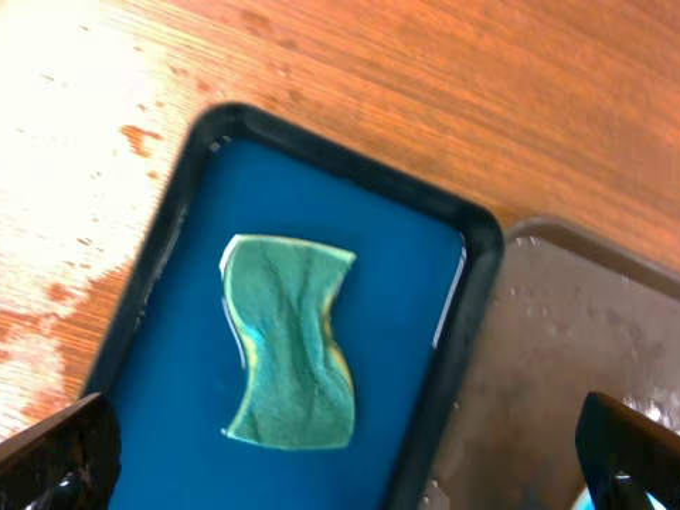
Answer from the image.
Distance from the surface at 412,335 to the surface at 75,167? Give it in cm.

The real-world distance between the surface at 75,167 and the surface at 412,335 is approximately 22.3 cm.

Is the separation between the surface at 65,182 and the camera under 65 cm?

Yes

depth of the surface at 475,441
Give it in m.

From where the picture was taken, the surface at 475,441 is about 0.297 m away.

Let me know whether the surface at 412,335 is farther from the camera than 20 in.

No

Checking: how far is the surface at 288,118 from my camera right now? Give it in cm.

The depth of the surface at 288,118 is 28.8 cm.

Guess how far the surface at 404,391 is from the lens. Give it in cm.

From where the picture was taken, the surface at 404,391 is about 28.7 cm away.

